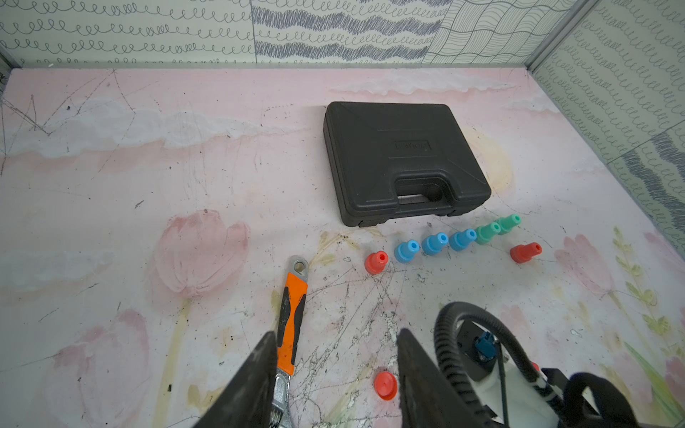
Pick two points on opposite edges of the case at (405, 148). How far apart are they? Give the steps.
Actual span ~ 18.4 cm
Opposite edges: (400, 103), (414, 216)
Apparent span = sqrt((414 - 400)**2 + (216 - 103)**2) = 114 px
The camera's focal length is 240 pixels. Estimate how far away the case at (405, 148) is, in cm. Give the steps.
Depth = focal length * actual span / apparent span = 240 * 18.4 / 114 = 38.7 cm
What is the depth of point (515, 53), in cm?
69.6
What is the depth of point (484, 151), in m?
0.500
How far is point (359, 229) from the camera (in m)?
0.364
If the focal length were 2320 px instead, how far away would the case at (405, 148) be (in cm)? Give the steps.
Depth = focal length * actual span / apparent span = 2320 * 18.4 / 114 = 374.5 cm
